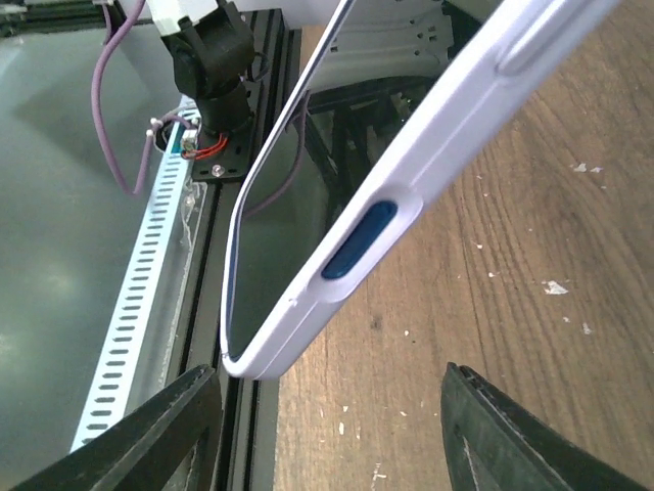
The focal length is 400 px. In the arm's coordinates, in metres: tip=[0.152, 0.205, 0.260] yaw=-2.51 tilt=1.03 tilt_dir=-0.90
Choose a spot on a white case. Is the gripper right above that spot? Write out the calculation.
White case: at (412, 176)
Going straight down, the gripper lands at: (348, 472)
Error right in the image ≈ 0.015 m
Error up in the image ≈ 0.017 m
Image right, in the arm's axes = (cos(yaw), sin(yaw)) = (cos(-2.51), sin(-2.51)) = (-0.807, -0.590)
Image up, in the arm's axes = (-sin(yaw), cos(yaw)) = (0.590, -0.807)
Move = error right · image right + error up · image up = 0.015 · (-0.807, -0.590) + 0.017 · (0.590, -0.807) = (-0.002, -0.023) m
Goal = tip + move = (0.152, 0.205) + (-0.002, -0.023) = (0.150, 0.182) m
Distance to move = √((-0.002)² + (-0.023)²) = 0.023 m
Lined up (within 0.02 m)? 0.023 ≥ 0.02, so no
